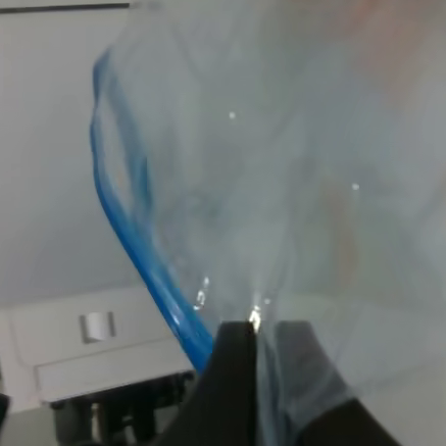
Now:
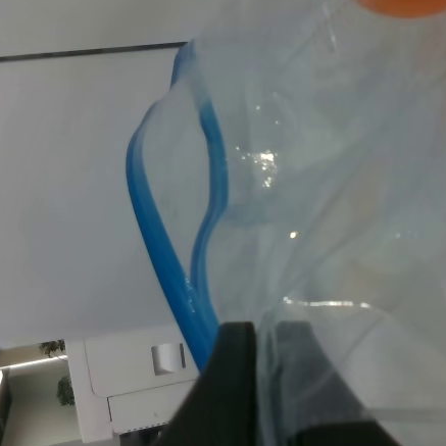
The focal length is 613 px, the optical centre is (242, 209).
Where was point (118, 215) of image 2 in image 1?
[37, 180]
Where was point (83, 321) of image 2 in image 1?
[2, 287]
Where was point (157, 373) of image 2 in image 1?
[86, 341]
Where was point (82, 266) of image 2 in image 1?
[0, 231]
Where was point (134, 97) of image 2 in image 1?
[51, 59]
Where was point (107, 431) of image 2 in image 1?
[35, 400]
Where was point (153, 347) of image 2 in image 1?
[82, 316]
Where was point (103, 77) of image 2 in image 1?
[19, 37]
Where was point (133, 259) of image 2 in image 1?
[53, 224]
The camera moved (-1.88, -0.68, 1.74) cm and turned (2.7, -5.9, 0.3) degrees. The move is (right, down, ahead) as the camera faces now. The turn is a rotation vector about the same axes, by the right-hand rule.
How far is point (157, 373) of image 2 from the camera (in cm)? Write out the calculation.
Same point in image 1: (86, 341)
Lens distortion: small
With the camera's turn undone = (86, 341) rotated by (-2.7, 5.9, -0.3) degrees = (151, 369)
Parallax in x = 151 − 157 = -6 px, too small to triangulate
Depth by eye ≈ 198.6 cm
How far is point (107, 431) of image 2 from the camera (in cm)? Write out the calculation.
Same point in image 1: (35, 400)
Lens distortion: small
With the camera's turn undone = (35, 400) rotated by (-2.7, 5.9, -0.3) degrees = (102, 427)
Parallax in x = 102 − 107 = -5 px, too small to triangulate
Depth by eye ≈ 206.5 cm
